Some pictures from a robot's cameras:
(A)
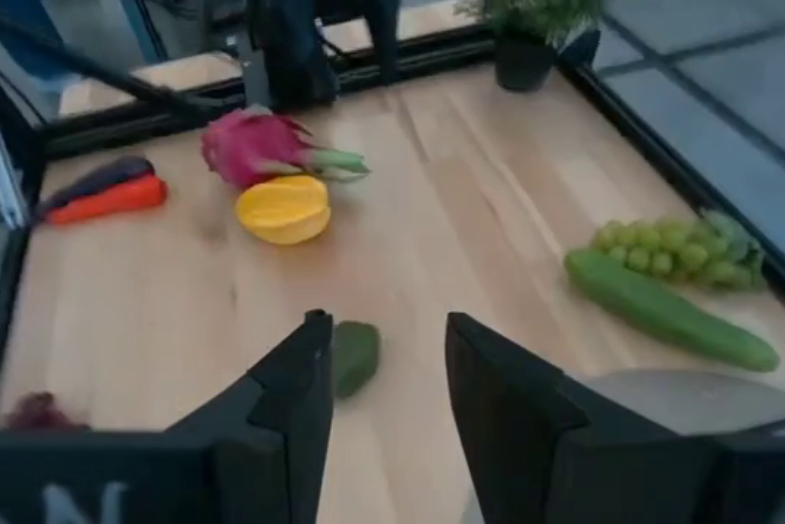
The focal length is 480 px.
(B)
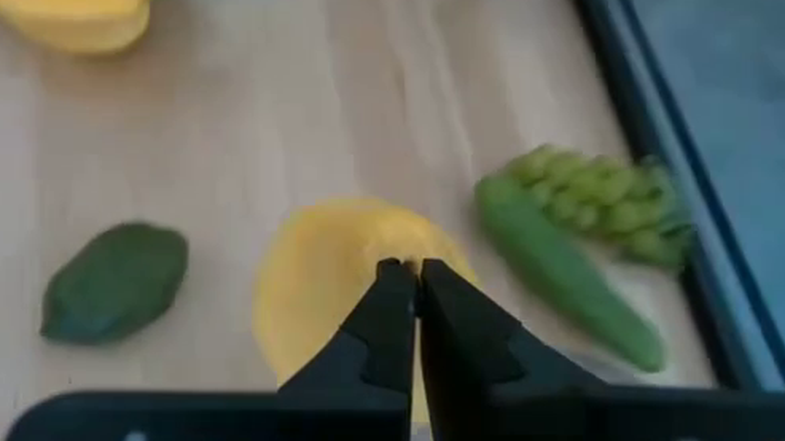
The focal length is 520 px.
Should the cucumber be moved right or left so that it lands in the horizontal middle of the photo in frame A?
left

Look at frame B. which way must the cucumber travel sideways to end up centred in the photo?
left

